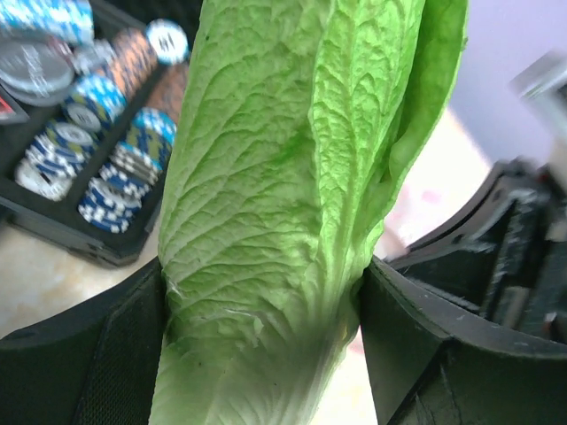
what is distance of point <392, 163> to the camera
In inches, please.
approximately 4.3 in
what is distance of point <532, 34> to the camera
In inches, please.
approximately 24.7 in
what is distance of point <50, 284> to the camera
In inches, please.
approximately 11.3 in
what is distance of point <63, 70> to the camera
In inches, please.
approximately 11.6 in
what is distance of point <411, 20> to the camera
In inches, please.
approximately 3.7 in
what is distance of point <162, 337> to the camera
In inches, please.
approximately 5.0 in
